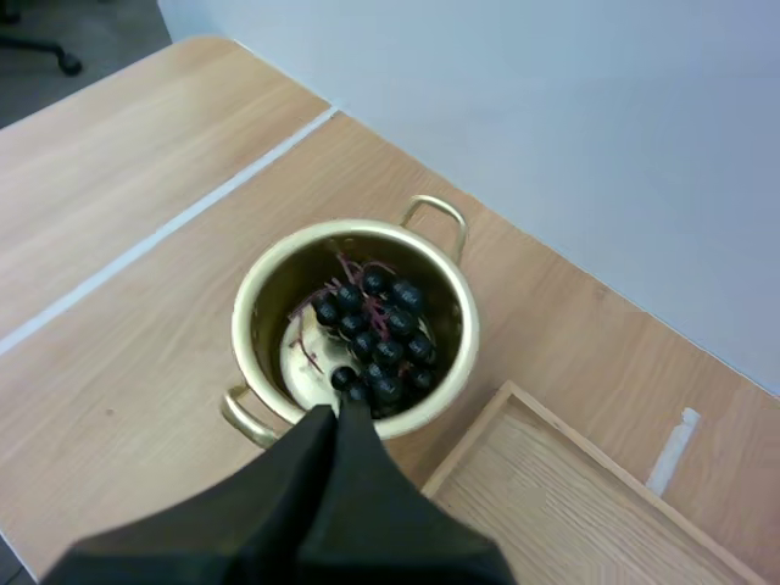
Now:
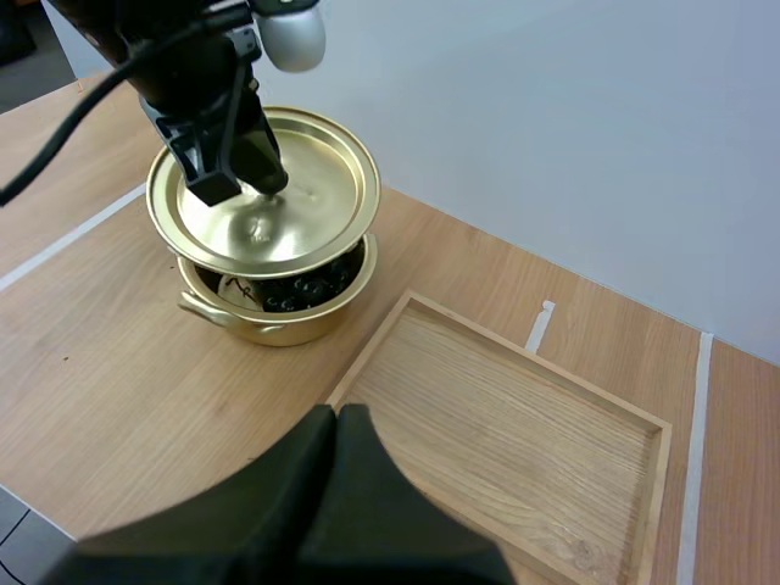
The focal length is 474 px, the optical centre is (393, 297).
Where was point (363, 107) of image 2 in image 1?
[485, 122]
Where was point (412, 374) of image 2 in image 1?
[498, 500]
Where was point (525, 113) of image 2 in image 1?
[721, 173]
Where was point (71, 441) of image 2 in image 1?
[101, 523]
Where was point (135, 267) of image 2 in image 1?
[195, 301]
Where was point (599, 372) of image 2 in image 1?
[752, 532]
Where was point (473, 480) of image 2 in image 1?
out of view
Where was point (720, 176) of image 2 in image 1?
out of view
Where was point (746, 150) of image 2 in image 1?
out of view
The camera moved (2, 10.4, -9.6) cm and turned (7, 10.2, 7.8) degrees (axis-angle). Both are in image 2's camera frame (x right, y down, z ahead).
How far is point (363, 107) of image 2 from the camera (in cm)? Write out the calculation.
In image 1: (485, 122)
Lens distortion: small
Corrected for the turn = (485, 122) rotated by (-7, -10.2, -7.8) degrees = (378, 183)
Parallax in y = 183 - 107 = 76 px
Pixels from centre = 183 - 297 = -114 px
Depth = (focal length * move down - pixels from centre * move ahead) / parallax = (474 * 10.4 - (-114) * (-9.6)) / 76 = (4929.6 - 1094.4) / 76 = 3835.2 / 76 = 50.5 cm
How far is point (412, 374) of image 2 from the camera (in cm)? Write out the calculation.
In image 1: (498, 500)
Lens distortion: small
Corrected for the turn = (498, 500) rotated by (-7, -10.2, -7.8) degrees = (447, 554)
Parallax in y = 554 - 374 = 180 px
Pixels from centre = 554 - 297 = 257 px
Depth = (focal length * move down - pixels from centre * move ahead) / parallax = (474 * 10.4 - 257 * (-9.6)) / 180 = (4929.6 - (-2467.2)) / 180 = 7396.8 / 180 = 41.1 cm
